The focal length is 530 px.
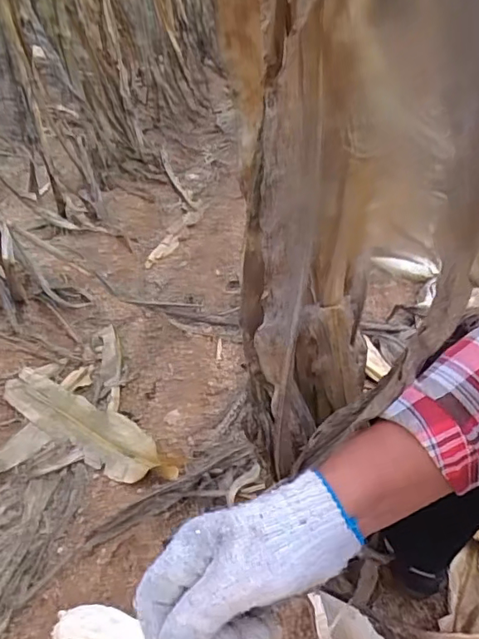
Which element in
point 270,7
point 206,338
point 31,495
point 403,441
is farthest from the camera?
point 206,338

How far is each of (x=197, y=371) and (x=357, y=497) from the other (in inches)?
30.23

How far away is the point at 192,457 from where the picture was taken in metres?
0.86

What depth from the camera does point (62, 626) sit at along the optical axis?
639mm

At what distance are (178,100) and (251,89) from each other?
245.1cm

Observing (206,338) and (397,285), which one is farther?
(397,285)

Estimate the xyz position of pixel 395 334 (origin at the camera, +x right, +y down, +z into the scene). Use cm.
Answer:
(32.8, 3.4, 111.7)

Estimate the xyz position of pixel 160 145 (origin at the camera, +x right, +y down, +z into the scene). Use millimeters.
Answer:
(-332, -719, 2280)

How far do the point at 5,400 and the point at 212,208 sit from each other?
38.99 inches

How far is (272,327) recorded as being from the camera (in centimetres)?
33.6

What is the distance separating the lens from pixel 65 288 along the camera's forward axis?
1.38 meters

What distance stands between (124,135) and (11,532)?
150.4 cm

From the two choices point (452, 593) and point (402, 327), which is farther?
point (402, 327)

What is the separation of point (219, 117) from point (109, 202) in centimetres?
120.9

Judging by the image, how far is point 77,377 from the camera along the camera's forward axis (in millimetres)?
1154

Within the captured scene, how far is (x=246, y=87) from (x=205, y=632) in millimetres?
330

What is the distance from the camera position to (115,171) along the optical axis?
190.2 centimetres

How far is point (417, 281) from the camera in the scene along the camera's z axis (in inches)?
52.79

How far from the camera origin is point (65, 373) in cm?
116.2

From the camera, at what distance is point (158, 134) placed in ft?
7.61

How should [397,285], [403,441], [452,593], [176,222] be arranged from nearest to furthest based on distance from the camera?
[403,441] → [452,593] → [397,285] → [176,222]

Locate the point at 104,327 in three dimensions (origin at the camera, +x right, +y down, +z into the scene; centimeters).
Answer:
(-34.4, 2.3, 133.3)
